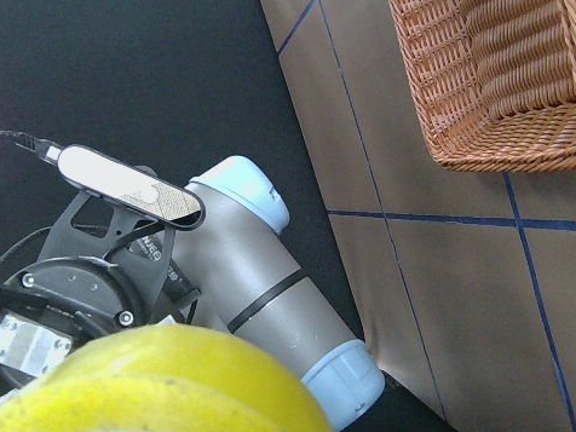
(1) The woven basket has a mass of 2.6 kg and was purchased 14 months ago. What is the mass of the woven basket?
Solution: 2.6 kg
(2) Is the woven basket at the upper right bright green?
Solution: No, it is tan-brown.
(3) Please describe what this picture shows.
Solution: The picture shows a grey robot arm with light blue caps and a mounted camera bar, a blurred yellow object in the foreground, and a woven basket on a tan surface with blue lines next to a dark area.
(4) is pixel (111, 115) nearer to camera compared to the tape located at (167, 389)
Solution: No.
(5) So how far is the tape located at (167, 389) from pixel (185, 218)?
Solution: 0.26 metres.
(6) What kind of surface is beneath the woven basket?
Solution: The basket is on a tan surface marked with intersecting blue lines.
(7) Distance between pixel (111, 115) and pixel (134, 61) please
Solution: 0.14 metres.
